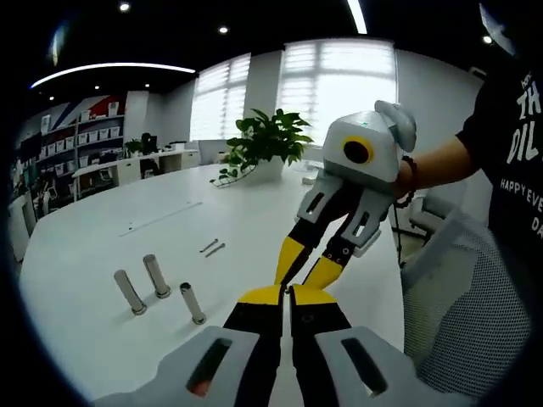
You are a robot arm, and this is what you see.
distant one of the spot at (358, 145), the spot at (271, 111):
spot at (271, 111)
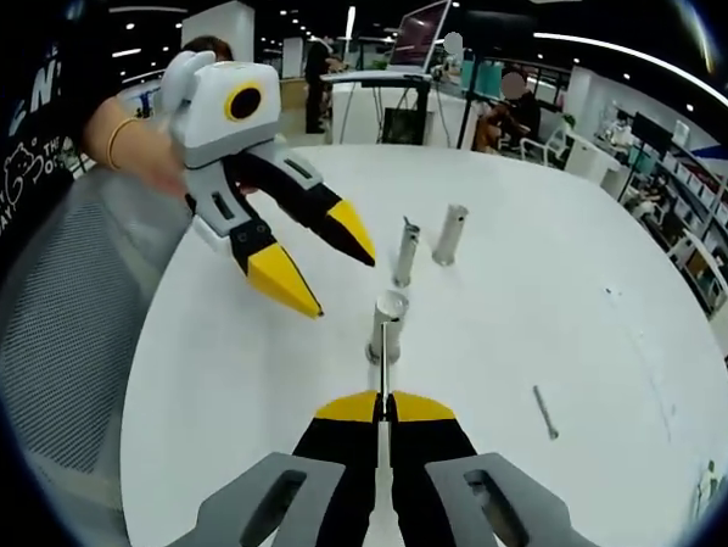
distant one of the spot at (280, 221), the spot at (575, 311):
spot at (280, 221)
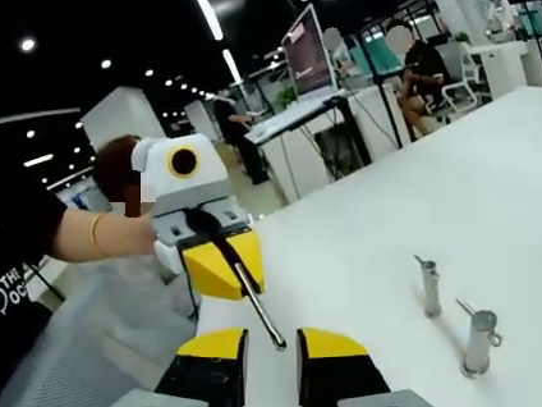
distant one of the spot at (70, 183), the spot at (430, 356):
spot at (70, 183)
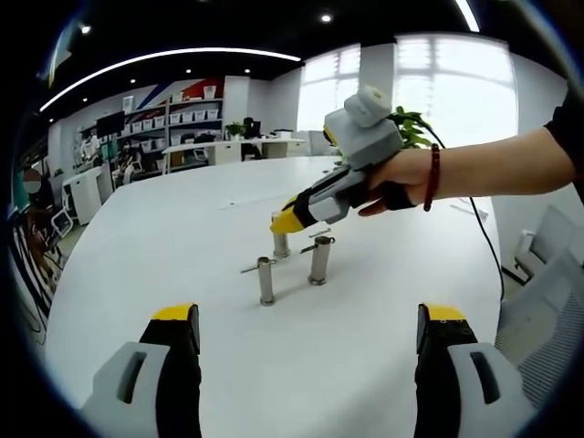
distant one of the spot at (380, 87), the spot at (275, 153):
spot at (275, 153)
